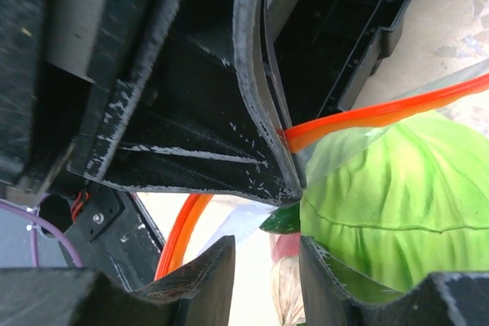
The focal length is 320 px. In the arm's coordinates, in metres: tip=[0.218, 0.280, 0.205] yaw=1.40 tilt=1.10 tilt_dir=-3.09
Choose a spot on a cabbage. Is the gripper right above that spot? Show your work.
Cabbage: at (411, 207)
Spot straight below the gripper: (282, 234)
Offset right in the image ≈ 0.062 m
Offset up in the image ≈ 0.006 m
Image right, in the arm's axes = (cos(yaw), sin(yaw)) = (cos(1.40), sin(1.40)) = (0.170, 0.985)
Image up, in the arm's axes = (-sin(yaw), cos(yaw)) = (-0.985, 0.170)
Move = offset right * image right + offset up * image up = 0.062 * (0.170, 0.985) + 0.006 * (-0.985, 0.170) = (0.005, 0.062) m
New position = tip + move = (0.218, 0.280) + (0.005, 0.062) = (0.223, 0.342) m
Distance to move = sqrt(0.005^2 + 0.062^2) = 0.062 m
Lined up (within 0.02 m)? 0.062 >= 0.02, so no
